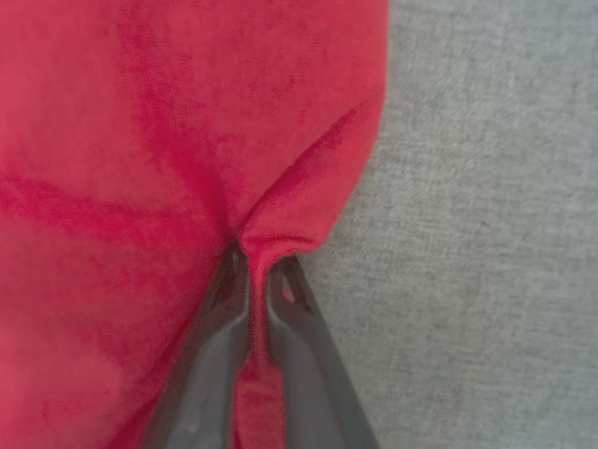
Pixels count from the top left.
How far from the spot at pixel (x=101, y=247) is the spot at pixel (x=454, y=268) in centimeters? Approximately 8.8 centimetres.
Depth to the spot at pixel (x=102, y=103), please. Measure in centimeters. Depth: 9.3 centimetres.
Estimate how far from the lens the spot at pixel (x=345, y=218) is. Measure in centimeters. Roughly 9.8 centimetres from the viewpoint.
